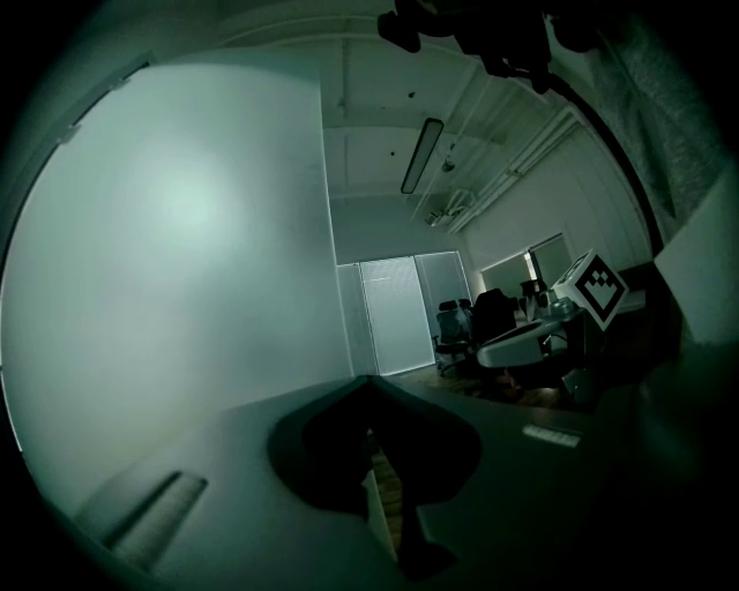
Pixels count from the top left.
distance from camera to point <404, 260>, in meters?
3.552 meters.
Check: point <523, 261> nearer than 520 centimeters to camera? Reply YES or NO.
YES.
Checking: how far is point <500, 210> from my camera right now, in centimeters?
274.2 centimeters.
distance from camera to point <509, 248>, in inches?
107.6 inches.
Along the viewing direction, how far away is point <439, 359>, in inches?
119.2 inches.
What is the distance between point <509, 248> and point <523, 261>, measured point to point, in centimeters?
36.8 centimeters.
